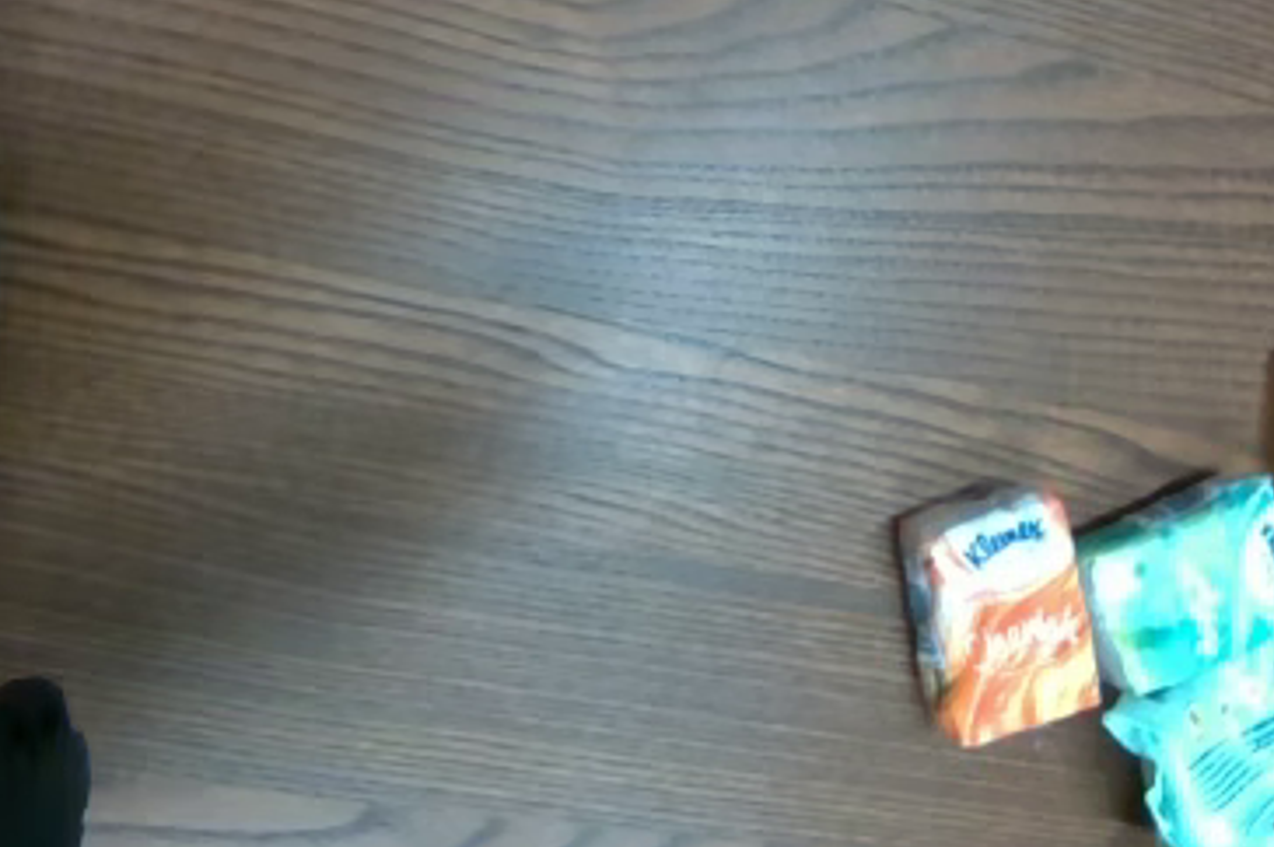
How long is the orange packet at 995,603 at its longest point?

approx. 78 mm

To pick up the orange packet at 995,603, how wide is it across?

approx. 55 mm

How far from the camera would you say the orange packet at 995,603 is?

approx. 361 mm

